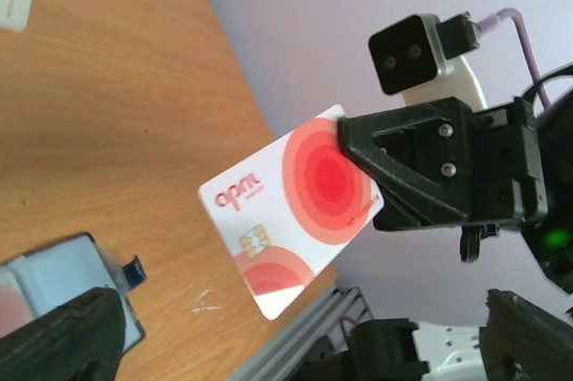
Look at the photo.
1. Can you estimate how wide the sleeved white credit card at pixel <287, 209> actually is? I need it in inches. Just the number.
2.1
2. distance from camera to the sleeved white credit card at pixel <287, 209>? I need it in inches. Just the number.
6.2
